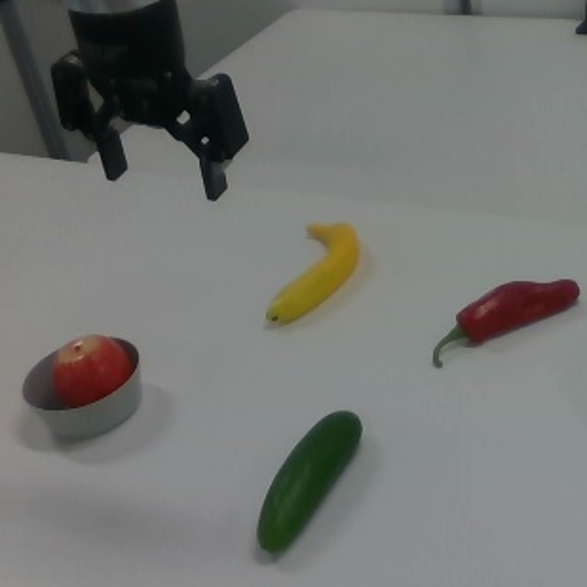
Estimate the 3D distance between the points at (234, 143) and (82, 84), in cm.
13.0
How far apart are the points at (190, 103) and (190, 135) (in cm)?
3.0
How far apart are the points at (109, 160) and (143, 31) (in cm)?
15.0
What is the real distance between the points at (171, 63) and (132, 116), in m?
0.067
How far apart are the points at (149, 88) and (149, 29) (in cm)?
5.7
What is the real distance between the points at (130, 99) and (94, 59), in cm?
5.3
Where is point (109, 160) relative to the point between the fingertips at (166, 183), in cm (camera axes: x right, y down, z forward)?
-4.4, -1.8, -0.5
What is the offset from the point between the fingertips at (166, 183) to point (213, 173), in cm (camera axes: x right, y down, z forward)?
4.5, -0.5, -3.6
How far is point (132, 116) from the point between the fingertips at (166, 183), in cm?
6.9
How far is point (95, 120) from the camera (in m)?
0.888
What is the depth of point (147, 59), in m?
0.821
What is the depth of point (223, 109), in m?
0.857
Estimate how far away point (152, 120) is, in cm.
87.4
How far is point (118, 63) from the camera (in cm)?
81.7
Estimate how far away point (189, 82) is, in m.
0.852
